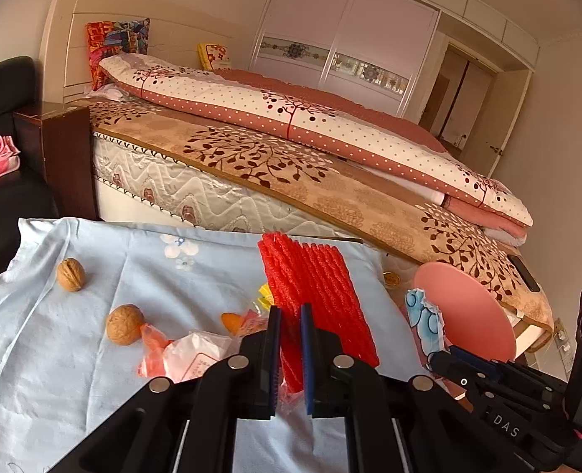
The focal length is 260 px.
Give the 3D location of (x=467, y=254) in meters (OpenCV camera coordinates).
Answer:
(0.421, 0.038, 0.509)

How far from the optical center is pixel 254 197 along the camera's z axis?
567 mm

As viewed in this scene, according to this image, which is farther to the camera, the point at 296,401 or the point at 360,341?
the point at 296,401

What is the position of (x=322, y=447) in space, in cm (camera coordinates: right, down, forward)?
(2.6, 17.4, 15.9)

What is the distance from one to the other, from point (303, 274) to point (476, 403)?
0.145 metres

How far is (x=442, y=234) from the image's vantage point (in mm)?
539

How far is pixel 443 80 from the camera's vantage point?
2.551m

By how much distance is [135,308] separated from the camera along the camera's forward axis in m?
0.187

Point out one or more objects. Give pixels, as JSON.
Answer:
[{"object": "red foam fruit net", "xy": [314, 297]}]

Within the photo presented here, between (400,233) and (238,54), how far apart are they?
255.5cm

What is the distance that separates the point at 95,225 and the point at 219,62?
6.269 feet

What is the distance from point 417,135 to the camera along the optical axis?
1.306 metres

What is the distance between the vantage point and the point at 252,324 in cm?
20.6

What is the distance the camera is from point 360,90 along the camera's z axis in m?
2.265

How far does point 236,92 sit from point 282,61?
2186mm

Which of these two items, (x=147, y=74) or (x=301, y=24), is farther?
(x=301, y=24)

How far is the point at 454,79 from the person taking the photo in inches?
97.10

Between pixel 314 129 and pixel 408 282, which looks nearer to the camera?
pixel 408 282
